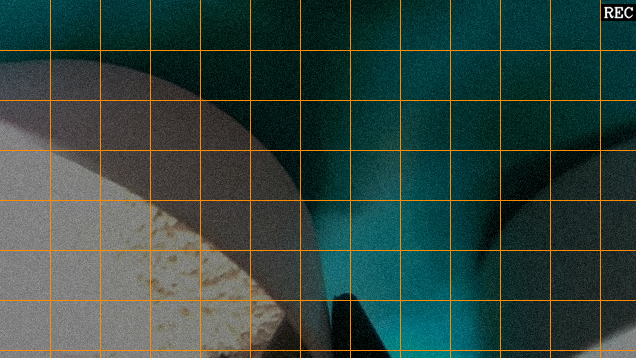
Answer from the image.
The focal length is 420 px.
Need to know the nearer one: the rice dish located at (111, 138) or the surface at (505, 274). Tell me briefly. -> The rice dish located at (111, 138) is nearer the lens.
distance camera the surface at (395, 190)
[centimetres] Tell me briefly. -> It's roughly 10.5 centimetres from the lens.
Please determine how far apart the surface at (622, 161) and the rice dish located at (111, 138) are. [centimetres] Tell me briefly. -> Estimated: 9.5 centimetres.
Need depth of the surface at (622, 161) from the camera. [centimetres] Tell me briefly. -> 8.2 centimetres, roughly.
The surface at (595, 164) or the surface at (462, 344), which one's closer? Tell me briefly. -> The surface at (595, 164).
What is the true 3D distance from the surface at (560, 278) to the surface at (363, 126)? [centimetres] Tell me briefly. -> Close to 5.0 centimetres.
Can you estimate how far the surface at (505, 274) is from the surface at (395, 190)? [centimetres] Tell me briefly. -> I'd say 3.2 centimetres.
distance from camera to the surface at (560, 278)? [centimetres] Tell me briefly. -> That's 7.4 centimetres.
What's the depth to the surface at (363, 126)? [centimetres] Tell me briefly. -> Approximately 9.5 centimetres.
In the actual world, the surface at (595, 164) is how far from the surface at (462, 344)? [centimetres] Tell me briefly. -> That's roughly 8.0 centimetres.
